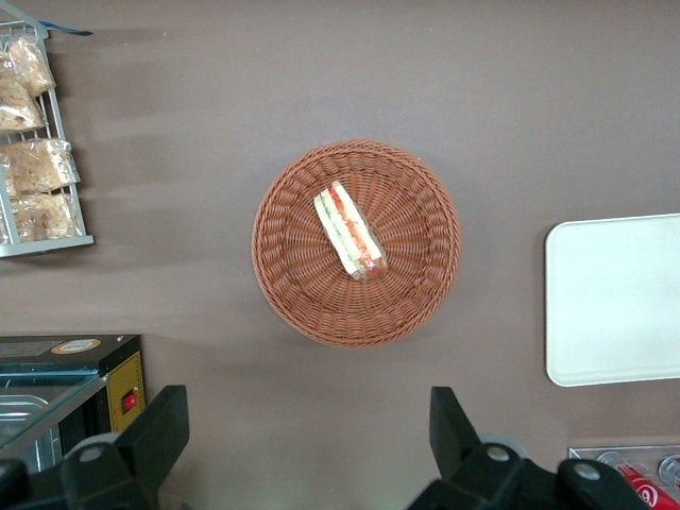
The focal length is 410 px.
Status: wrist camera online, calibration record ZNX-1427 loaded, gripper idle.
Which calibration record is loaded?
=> The loaded calibration record is ZNX-1427.
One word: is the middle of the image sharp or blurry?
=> Sharp
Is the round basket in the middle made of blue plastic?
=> No, it's a brown woven basket.
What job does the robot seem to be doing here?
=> It looks like it's handling wrapped food items, probably moving them to or from the basket.
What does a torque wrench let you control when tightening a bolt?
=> The tightening torque applied
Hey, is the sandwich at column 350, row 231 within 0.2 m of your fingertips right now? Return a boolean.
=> false
